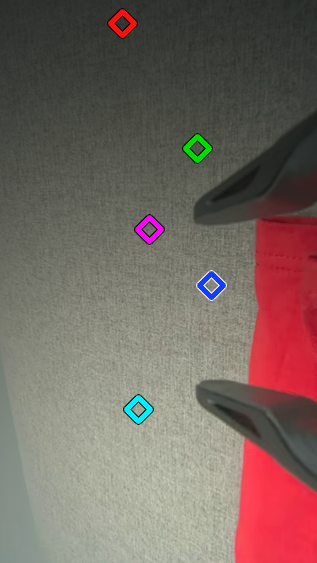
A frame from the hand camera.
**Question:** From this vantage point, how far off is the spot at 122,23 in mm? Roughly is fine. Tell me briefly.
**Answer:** 184 mm.

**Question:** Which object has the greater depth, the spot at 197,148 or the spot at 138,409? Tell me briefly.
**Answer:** The spot at 138,409, by depth.

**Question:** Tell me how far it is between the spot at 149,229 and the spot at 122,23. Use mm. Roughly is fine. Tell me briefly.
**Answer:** Best guess: 90 mm.

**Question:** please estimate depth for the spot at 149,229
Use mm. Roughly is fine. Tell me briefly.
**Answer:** 195 mm, roughly.

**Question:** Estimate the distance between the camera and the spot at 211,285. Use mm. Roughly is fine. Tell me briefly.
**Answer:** Roughly 179 mm.

